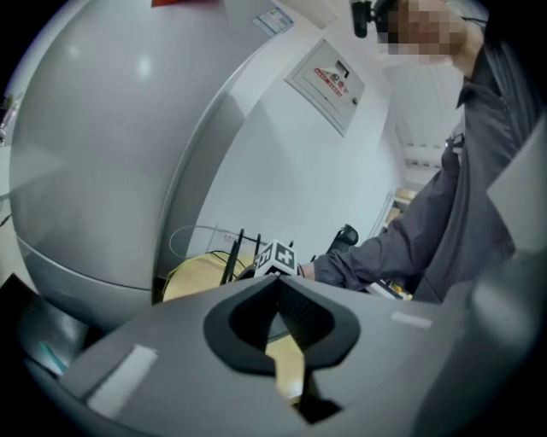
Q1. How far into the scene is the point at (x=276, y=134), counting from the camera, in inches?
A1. 20.4

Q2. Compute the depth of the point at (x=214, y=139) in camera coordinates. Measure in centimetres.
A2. 50.5

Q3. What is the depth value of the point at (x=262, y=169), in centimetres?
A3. 55.5

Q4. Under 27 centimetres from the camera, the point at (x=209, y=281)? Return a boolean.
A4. false

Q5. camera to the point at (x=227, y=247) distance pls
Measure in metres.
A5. 0.613

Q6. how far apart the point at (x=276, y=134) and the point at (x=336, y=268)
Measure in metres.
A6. 0.566

